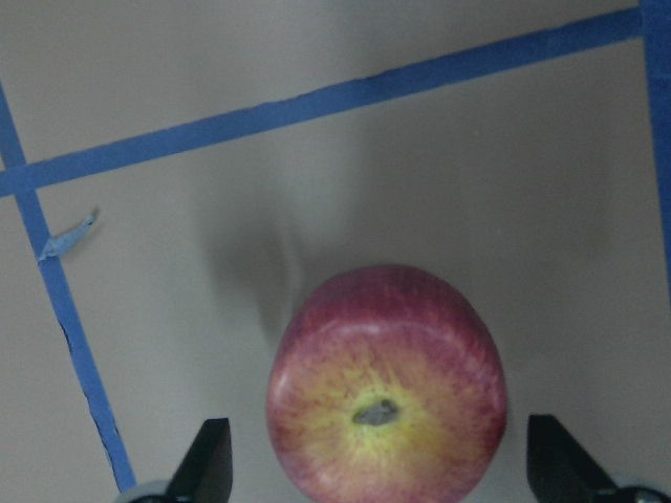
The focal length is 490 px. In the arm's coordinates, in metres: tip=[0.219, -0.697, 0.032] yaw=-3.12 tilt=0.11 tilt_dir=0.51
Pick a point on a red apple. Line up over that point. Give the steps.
Red apple: pixel (385, 406)
Spot straight below the gripper: (376, 427)
Gap right in the image ≈ 0.003 m
Gap up in the image ≈ 0.022 m
Image right, in the arm's axes = (cos(yaw), sin(yaw)) = (cos(-3.12), sin(-3.12)) = (-1.000, -0.022)
Image up, in the arm's axes = (-sin(yaw), cos(yaw)) = (0.022, -1.000)
Move = gap right × image right + gap up × image up = 0.003 × (-1.000, -0.022) + 0.022 × (0.022, -1.000) = (-0.003, -0.022) m
New position = tip + move = (0.219, -0.697) + (-0.003, -0.022) = (0.216, -0.719) m
Length of the move = √((-0.003)² + (-0.022)²) = 0.022 m
Already lined up (within 0.02 m)? 0.022 ≥ 0.02, so no
